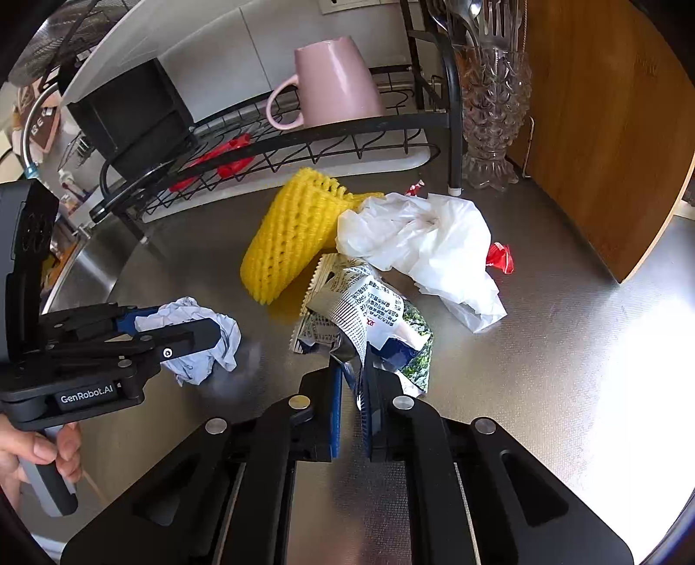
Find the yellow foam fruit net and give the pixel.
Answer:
(291, 243)

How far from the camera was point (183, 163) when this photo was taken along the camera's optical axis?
0.339 m

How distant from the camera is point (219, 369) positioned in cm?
16.3

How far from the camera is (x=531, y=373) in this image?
11.7 cm

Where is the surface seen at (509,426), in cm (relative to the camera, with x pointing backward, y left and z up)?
(-10.5, -8.4, -7.3)

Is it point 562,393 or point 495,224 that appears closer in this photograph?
point 562,393

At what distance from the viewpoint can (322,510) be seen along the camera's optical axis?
0.331 ft

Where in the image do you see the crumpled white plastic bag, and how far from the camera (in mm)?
(425,243), 115 mm

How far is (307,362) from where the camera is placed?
0.153 m

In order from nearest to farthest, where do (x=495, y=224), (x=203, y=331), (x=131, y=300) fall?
(x=203, y=331)
(x=495, y=224)
(x=131, y=300)

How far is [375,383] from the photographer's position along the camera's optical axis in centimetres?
8.9

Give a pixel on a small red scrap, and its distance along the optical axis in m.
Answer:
(499, 258), 0.139 m

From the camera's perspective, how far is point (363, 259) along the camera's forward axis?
12.4cm

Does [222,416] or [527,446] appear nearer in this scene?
[527,446]

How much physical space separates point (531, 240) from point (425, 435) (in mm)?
174

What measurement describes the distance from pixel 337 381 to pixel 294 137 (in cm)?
16.7

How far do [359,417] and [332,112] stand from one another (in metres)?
0.258

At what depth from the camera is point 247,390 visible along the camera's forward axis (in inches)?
5.91

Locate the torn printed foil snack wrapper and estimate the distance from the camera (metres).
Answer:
[360,312], 0.105 metres

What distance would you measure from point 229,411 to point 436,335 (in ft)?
0.444

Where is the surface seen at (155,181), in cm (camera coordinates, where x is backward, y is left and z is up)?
(-28.2, 26.8, 14.5)
